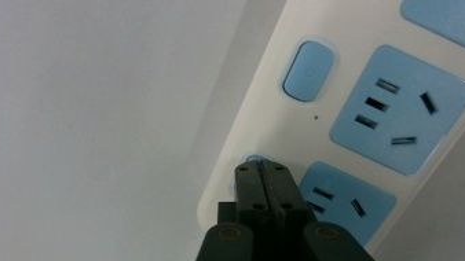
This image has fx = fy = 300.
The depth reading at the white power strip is 0.092 metres.
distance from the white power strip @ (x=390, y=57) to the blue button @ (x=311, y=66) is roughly 0.024 metres
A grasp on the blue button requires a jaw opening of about 0.012 metres.
